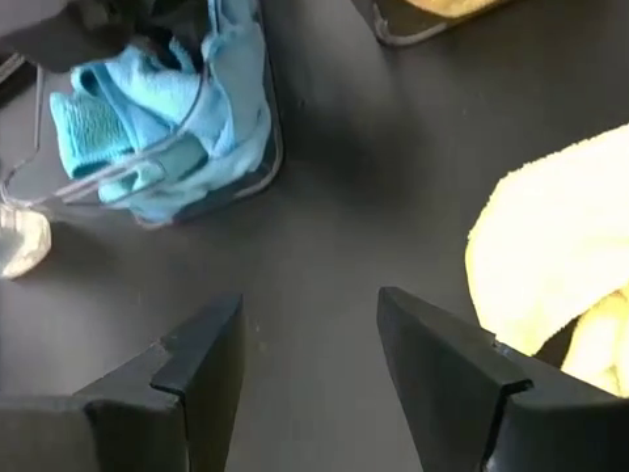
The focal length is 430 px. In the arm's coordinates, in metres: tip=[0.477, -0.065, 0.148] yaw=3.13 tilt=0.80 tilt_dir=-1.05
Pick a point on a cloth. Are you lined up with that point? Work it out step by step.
Cloth: at (578, 249)
Spot straight below the gripper: (418, 349)
Gap right in the image ≈ 0.079 m
Gap up in the image ≈ 0.038 m
Image right, in the arm's axes = (cos(yaw), sin(yaw)) = (cos(3.13), sin(3.13)) = (-1.000, 0.012)
Image up, in the arm's axes = (-sin(yaw), cos(yaw)) = (-0.012, -1.000)
Move = gap right * image right + gap up * image up = 0.079 * (-1.000, 0.012) + 0.038 * (-0.012, -1.000) = (-0.079, -0.037) m
Target = tip + move = (0.477, -0.065) + (-0.079, -0.037) = (0.398, -0.102) m
Length of the move = sqrt((-0.079)^2 + (-0.037)^2) = 0.087 m
Lined up (within 0.02 m)? 0.087 >= 0.02, so no
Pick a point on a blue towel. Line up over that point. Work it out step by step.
Blue towel: at (127, 106)
Spot straight below the gripper: (418, 349)
Gap right in the image ≈ -0.140 m
Gap up in the image ≈ 0.142 m
Image right, in the arm's axes = (cos(yaw), sin(yaw)) = (cos(3.13), sin(3.13)) = (-1.000, 0.012)
Image up, in the arm's axes = (-sin(yaw), cos(yaw)) = (-0.012, -1.000)
Move = gap right * image right + gap up * image up = -0.140 * (-1.000, 0.012) + 0.142 * (-0.012, -1.000) = (0.138, -0.144) m
Target = tip + move = (0.477, -0.065) + (0.138, -0.144) = (0.615, -0.209) m
Length of the move = sqrt(0.138^2 + (-0.144)^2) = 0.199 m
Lined up before the move (within 0.02 m)? 0.199 >= 0.02, so no
